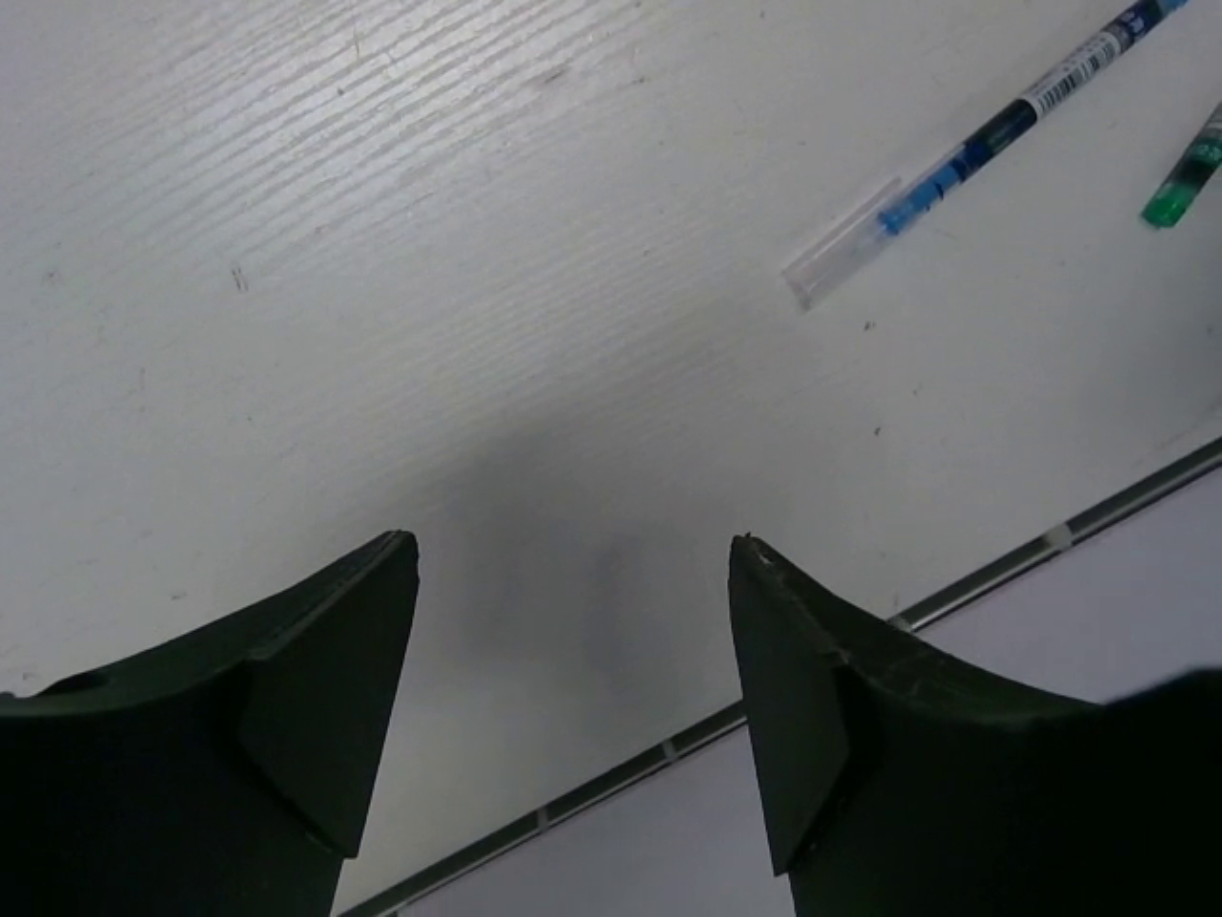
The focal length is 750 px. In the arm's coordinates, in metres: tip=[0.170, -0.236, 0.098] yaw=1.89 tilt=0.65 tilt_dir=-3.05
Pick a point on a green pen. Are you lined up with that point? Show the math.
Green pen: at (1184, 176)
Going straight down, the gripper lands at: (533, 451)
Gap right in the image ≈ 0.202 m
Gap up in the image ≈ 0.083 m
Image right, in the arm's axes = (cos(yaw), sin(yaw)) = (cos(1.89), sin(1.89)) = (-0.314, 0.949)
Image up, in the arm's axes = (-sin(yaw), cos(yaw)) = (-0.949, -0.314)
Move = gap right * image right + gap up * image up = 0.202 * (-0.314, 0.949) + 0.083 * (-0.949, -0.314) = (-0.142, 0.166) m
Target = tip + move = (0.170, -0.236) + (-0.142, 0.166) = (0.028, -0.070) m
Length of the move = sqrt((-0.142)^2 + 0.166^2) = 0.218 m
Lined up (within 0.02 m)? 0.218 >= 0.02, so no
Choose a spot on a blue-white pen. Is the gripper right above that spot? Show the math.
Blue-white pen: at (1012, 130)
Going straight down, the gripper lands at: (533, 451)
Gap right in the image ≈ 0.140 m
Gap up in the image ≈ 0.094 m
Image right, in the arm's axes = (cos(yaw), sin(yaw)) = (cos(1.89), sin(1.89)) = (-0.314, 0.949)
Image up, in the arm's axes = (-sin(yaw), cos(yaw)) = (-0.949, -0.314)
Move = gap right * image right + gap up * image up = 0.140 * (-0.314, 0.949) + 0.094 * (-0.949, -0.314) = (-0.133, 0.103) m
Target = tip + move = (0.170, -0.236) + (-0.133, 0.103) = (0.037, -0.133) m
Length of the move = sqrt((-0.133)^2 + 0.103^2) = 0.168 m
Lined up (within 0.02 m)? 0.168 >= 0.02, so no
